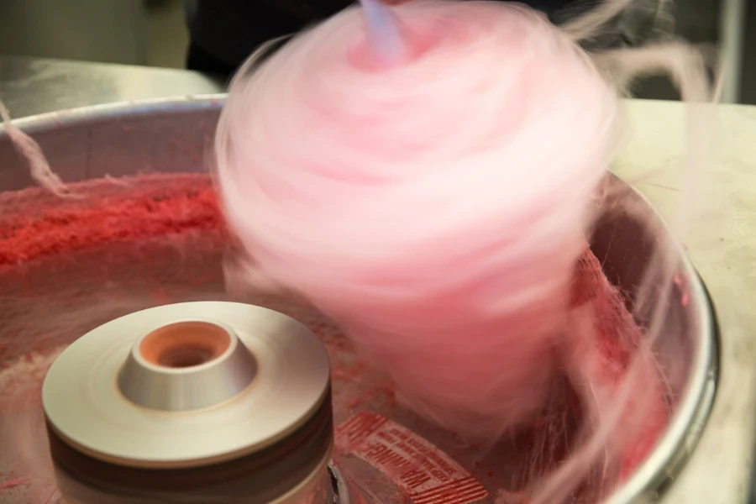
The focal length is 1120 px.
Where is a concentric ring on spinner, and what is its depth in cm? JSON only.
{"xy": [183, 422], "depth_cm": 56.9}
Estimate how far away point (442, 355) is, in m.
0.618
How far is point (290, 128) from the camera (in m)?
0.639
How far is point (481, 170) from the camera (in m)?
0.573
